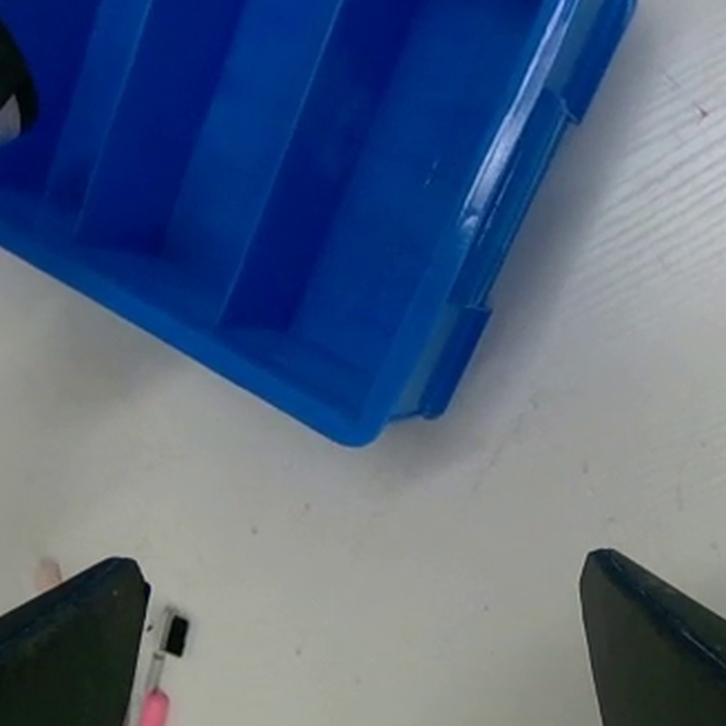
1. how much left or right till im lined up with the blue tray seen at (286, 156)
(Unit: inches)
1.3 to the left
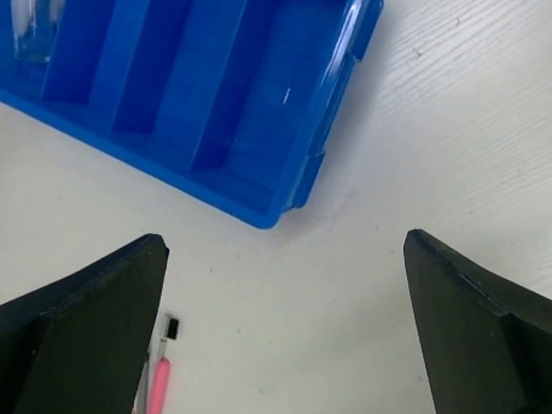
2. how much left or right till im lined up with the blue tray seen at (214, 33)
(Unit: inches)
2.8 to the left
